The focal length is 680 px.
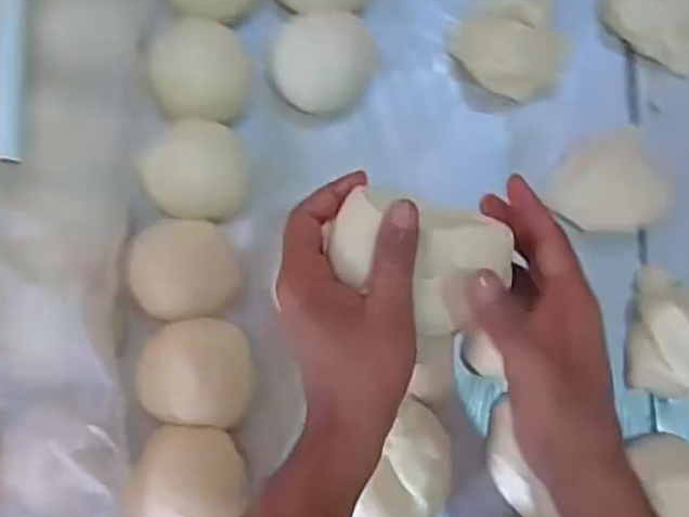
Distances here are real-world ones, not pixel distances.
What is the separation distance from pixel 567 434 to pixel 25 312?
1.446 ft

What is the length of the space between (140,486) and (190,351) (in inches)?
4.53

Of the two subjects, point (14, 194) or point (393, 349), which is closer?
point (393, 349)

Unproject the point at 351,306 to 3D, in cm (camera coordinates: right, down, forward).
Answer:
(0.5, 2.5, 34.6)

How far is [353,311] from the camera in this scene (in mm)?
346

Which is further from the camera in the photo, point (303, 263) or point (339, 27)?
point (339, 27)

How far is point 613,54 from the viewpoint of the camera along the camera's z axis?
2.090 feet

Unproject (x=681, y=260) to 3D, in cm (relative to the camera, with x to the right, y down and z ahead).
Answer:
(32.9, 0.2, 63.1)

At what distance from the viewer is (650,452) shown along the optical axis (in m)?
0.551

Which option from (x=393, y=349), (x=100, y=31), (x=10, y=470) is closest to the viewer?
(x=393, y=349)

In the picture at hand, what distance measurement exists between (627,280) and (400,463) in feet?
0.875

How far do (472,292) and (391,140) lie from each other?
13.08 inches

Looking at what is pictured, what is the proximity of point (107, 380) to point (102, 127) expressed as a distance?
8.04 inches

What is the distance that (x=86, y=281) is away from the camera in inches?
21.95

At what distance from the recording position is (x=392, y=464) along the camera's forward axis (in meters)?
0.556

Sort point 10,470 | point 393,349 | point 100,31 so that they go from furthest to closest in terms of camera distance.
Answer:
1. point 100,31
2. point 10,470
3. point 393,349

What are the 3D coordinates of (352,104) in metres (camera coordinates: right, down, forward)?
(0.010, -0.135, 0.621)

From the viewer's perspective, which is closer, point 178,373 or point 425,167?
point 178,373

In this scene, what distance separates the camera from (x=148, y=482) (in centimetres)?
56.2

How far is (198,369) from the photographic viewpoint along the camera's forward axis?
1.843ft

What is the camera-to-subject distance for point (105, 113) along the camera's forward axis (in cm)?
59.4

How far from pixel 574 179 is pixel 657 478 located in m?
0.266

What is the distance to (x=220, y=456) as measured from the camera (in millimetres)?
581
